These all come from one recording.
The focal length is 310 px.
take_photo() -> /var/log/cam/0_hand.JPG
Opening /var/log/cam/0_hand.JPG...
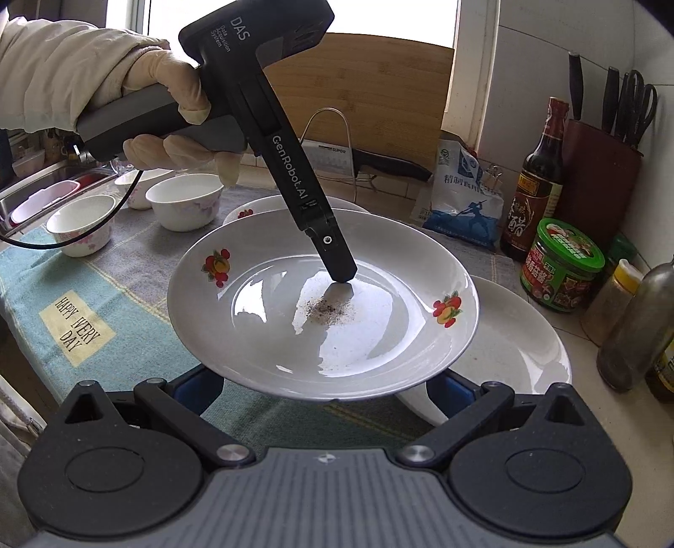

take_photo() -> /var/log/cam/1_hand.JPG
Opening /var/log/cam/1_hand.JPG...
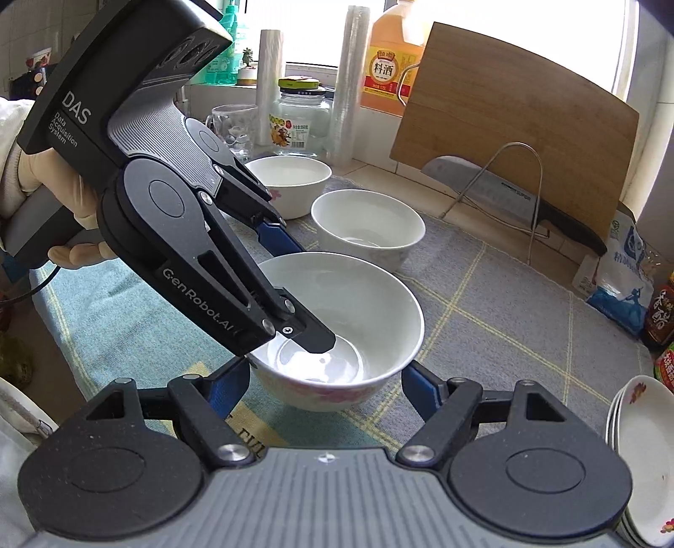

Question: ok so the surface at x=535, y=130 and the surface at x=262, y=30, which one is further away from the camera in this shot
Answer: The surface at x=262, y=30.

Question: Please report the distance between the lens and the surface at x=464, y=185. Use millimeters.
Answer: Roughly 399 mm.

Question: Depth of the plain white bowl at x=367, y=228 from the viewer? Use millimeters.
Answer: Roughly 341 mm.

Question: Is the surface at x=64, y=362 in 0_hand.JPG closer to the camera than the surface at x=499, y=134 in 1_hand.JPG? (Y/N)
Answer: Y.

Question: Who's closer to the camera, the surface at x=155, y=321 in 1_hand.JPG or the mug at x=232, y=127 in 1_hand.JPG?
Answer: The surface at x=155, y=321 in 1_hand.JPG.

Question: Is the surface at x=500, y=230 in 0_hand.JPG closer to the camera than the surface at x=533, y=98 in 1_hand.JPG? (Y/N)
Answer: N.

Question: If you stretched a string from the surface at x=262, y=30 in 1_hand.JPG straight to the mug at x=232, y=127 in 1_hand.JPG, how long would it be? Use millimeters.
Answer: Roughly 222 mm.

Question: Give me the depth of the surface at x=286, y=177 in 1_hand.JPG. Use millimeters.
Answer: Roughly 401 mm.

